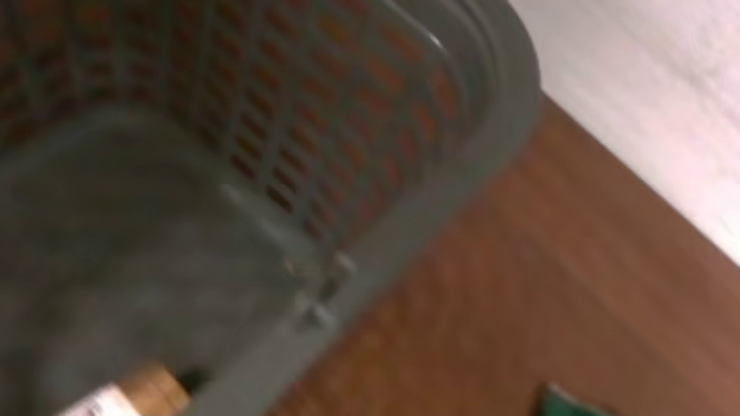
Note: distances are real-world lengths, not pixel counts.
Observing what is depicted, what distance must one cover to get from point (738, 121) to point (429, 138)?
14.47 inches

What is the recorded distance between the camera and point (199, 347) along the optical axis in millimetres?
443

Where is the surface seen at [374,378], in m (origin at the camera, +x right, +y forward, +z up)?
(0.004, 0.490, -0.126)

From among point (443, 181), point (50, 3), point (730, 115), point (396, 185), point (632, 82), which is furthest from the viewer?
point (632, 82)

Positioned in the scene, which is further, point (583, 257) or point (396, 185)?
point (583, 257)

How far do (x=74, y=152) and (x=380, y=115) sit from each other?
0.797ft

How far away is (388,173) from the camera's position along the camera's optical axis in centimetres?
37.9

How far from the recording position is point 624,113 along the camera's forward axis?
0.631 m

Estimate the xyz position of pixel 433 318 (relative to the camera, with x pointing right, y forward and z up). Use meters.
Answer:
(0.052, 0.526, -0.088)

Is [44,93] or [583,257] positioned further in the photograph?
[583,257]

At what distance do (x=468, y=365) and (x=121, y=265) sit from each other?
0.262 metres

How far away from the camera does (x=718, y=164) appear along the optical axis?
0.588m

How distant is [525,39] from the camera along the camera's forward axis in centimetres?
28.7

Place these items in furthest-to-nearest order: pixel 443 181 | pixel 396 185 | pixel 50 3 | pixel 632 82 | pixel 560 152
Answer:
1. pixel 560 152
2. pixel 632 82
3. pixel 50 3
4. pixel 396 185
5. pixel 443 181

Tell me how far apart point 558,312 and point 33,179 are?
412mm

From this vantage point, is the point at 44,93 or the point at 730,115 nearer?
the point at 44,93

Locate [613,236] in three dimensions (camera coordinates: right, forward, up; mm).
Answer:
(232, 614, -27)

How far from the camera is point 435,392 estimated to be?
0.495 meters

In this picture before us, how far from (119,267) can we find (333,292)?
293 mm

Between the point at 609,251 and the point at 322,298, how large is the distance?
46.1cm

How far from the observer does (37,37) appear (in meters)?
0.425

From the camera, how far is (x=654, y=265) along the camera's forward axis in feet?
1.992

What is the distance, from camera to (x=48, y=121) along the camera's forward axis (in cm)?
47.6
